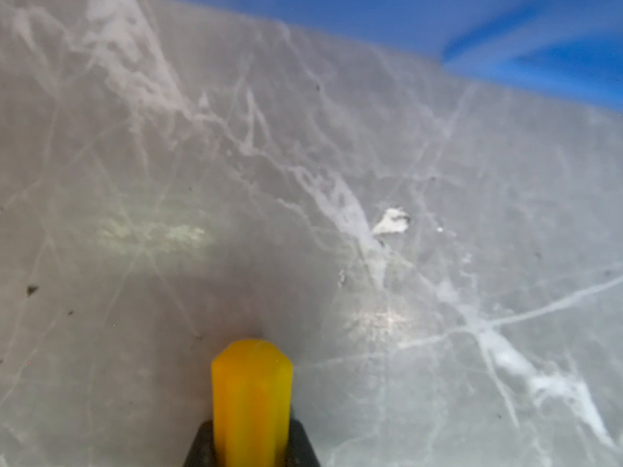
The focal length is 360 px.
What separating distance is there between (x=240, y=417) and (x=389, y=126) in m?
0.068

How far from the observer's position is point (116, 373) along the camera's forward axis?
0.086 metres

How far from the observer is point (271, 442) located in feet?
0.270

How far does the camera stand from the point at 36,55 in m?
0.066

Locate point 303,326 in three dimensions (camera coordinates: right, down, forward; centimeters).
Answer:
(-0.3, 2.2, 9.1)

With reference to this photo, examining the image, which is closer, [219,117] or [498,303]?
[219,117]

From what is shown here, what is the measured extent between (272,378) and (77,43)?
7.8 cm

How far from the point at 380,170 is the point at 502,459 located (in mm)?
85

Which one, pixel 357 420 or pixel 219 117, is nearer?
pixel 219 117

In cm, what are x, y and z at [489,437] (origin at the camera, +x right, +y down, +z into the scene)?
(4.7, 5.2, 10.7)

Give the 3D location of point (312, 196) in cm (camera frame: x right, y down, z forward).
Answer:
(0.0, -0.8, 8.2)

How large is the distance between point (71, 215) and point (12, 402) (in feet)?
0.172

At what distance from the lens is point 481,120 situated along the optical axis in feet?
0.275

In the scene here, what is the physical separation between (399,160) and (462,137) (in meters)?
0.014

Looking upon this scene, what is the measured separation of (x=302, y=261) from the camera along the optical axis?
0.086 meters

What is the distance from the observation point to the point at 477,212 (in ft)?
0.292

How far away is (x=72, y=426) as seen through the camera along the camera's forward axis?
88 mm

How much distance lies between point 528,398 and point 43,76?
13.7 centimetres

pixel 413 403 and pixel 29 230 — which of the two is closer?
pixel 29 230

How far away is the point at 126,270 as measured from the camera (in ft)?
0.263

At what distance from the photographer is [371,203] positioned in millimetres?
85
